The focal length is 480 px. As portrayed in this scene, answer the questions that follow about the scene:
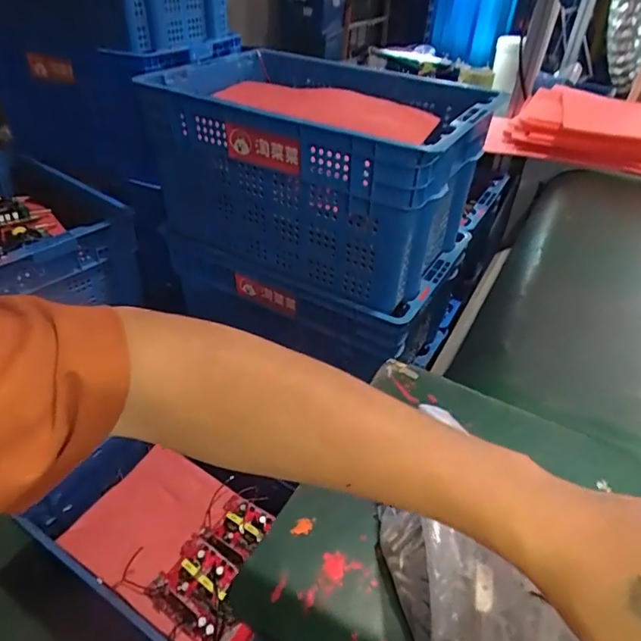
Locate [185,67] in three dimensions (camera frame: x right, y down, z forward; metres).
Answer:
(-0.266, -0.499, 0.951)

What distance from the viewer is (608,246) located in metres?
1.142

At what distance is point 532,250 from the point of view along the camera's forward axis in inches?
30.07

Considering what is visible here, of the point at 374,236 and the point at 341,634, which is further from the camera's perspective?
the point at 374,236

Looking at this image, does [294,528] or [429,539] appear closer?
[429,539]

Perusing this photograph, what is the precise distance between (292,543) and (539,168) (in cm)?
103.6

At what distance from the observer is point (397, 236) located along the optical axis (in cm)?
76.5

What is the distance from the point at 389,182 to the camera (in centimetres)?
70.0

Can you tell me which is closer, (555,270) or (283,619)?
(283,619)

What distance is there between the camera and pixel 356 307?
2.836 ft

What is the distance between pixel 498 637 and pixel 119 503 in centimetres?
94.7

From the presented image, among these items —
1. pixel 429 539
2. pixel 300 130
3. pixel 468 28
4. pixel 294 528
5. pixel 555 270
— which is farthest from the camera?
pixel 468 28

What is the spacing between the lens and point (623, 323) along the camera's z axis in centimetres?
120.1

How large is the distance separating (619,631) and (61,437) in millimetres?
242

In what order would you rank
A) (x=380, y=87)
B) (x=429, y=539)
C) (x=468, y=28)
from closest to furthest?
(x=429, y=539), (x=380, y=87), (x=468, y=28)

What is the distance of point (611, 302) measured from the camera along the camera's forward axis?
1190 mm

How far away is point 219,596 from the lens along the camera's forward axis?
0.872m

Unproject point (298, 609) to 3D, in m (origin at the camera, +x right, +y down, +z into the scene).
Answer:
(-0.015, 0.200, 0.334)

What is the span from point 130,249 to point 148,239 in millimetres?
69

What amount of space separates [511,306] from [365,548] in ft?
1.516

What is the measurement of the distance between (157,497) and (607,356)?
1160 millimetres

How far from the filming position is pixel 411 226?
2.472ft

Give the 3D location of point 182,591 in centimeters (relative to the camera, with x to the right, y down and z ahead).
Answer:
(-25.3, 49.5, 88.4)
